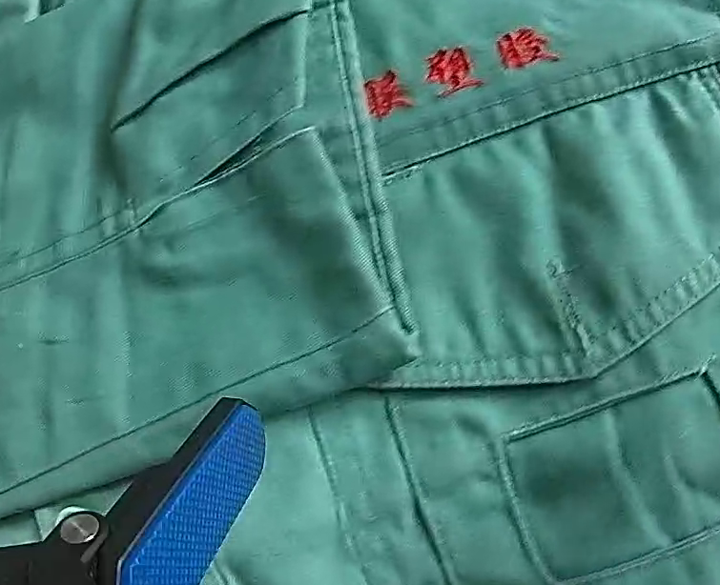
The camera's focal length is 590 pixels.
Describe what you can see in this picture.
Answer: A green garment with red embroidered characters and stitched pockets fills the view, with a black and blue gripper finger reaching in at the lower left.
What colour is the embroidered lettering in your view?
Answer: Red
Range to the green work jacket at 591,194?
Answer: Roughly 6.7 inches
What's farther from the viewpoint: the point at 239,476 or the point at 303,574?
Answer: The point at 303,574
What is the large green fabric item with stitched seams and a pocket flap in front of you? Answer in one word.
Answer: Garment
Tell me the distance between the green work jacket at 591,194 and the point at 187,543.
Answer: Roughly 5.9 inches
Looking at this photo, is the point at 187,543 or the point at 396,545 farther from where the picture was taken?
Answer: The point at 396,545
